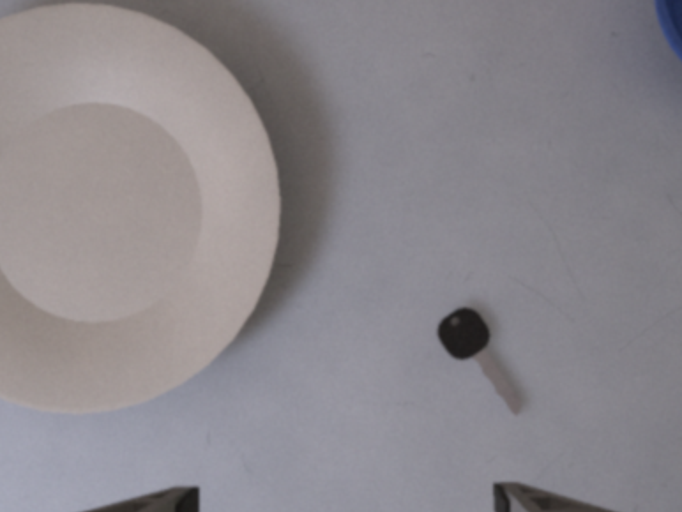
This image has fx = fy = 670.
Q: How far from the camera would you say the key @ (472, 346) is? Write numbers in words.
A: twenty-eight centimetres
Q: So how far away from us is the plate @ (76, 209) in this picture? Write numbers in words.
A: thirty centimetres
Q: At what distance from the camera does the spot at (522, 214) appear? Write numbers in words.
A: twenty-nine centimetres
Q: Need depth of the spot at (156, 445) from the camera. Write numbers in words.
A: thirty centimetres
Q: Where along the depth axis is the spot at (534, 200), counting from the camera? Write numbers in words.
A: twenty-nine centimetres
